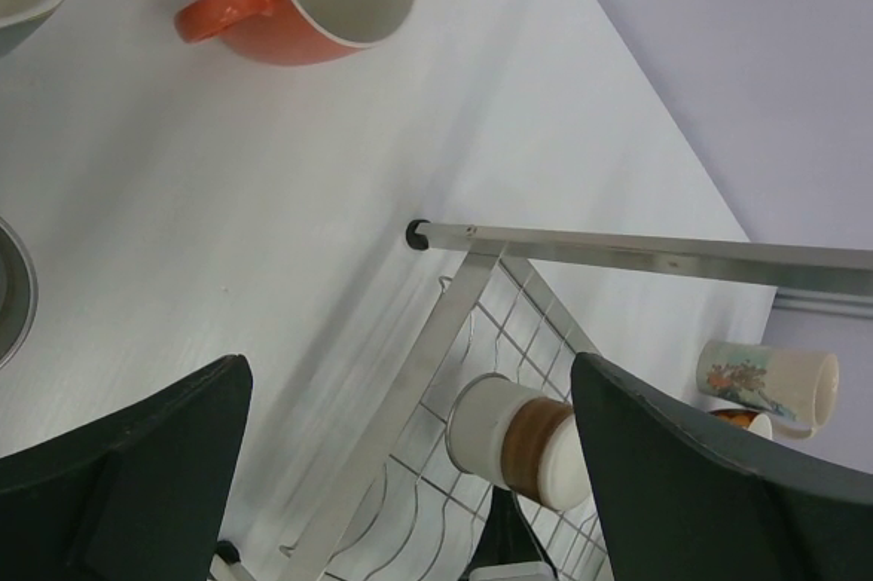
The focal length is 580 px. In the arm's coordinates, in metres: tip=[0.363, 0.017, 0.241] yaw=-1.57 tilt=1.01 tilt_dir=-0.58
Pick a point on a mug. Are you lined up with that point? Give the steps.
Mug: at (289, 0)
Going straight down, the gripper lands at: (147, 306)
Gap right in the image ≈ 0.032 m
Gap up in the image ≈ 0.138 m
Image right, in the arm's axes = (cos(yaw), sin(yaw)) = (cos(-1.57), sin(-1.57)) = (0.001, -1.000)
Image up, in the arm's axes = (-sin(yaw), cos(yaw)) = (1.000, 0.001)
Move = gap right × image right + gap up × image up = 0.032 × (0.001, -1.000) + 0.138 × (1.000, 0.001) = (0.138, -0.032) m
New position = tip + move = (0.363, 0.017) + (0.138, -0.032) = (0.501, -0.015) m
Distance to move = √(0.138² + (-0.032)²) = 0.142 m
Lined up (within 0.02 m)? 0.142 ≥ 0.02, so no
